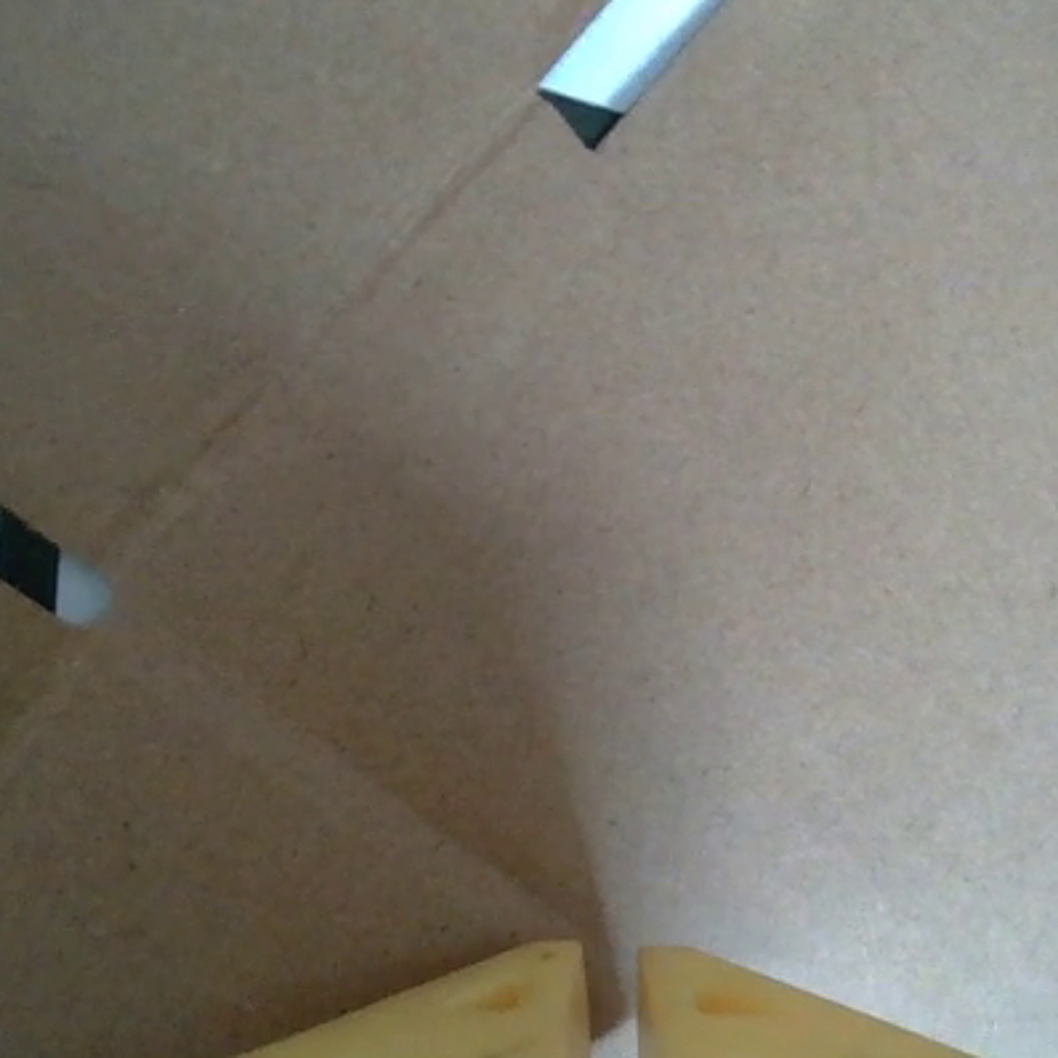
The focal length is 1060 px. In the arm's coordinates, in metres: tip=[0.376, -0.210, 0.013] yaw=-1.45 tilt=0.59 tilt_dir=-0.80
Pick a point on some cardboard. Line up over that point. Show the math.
Cardboard: at (889, 501)
Going straight down, the gripper lands at: (582, 974)
Error right in the image ≈ 0.033 m
Error up in the image ≈ 0.043 m
Image right, in the arm's axes = (cos(yaw), sin(yaw)) = (cos(-1.45), sin(-1.45)) = (0.121, -0.993)
Image up, in the arm's axes = (-sin(yaw), cos(yaw)) = (0.993, 0.121)
Move = error right × image right + error up × image up = 0.033 × (0.121, -0.993) + 0.043 × (0.993, 0.121) = (0.047, -0.028) m
New position = tip + move = (0.376, -0.210) + (0.047, -0.028) = (0.423, -0.238) m
Distance to move = √(0.047² + (-0.028)²) = 0.055 m
Already lined up (within 0.02 m)? 0.055 ≥ 0.02, so no
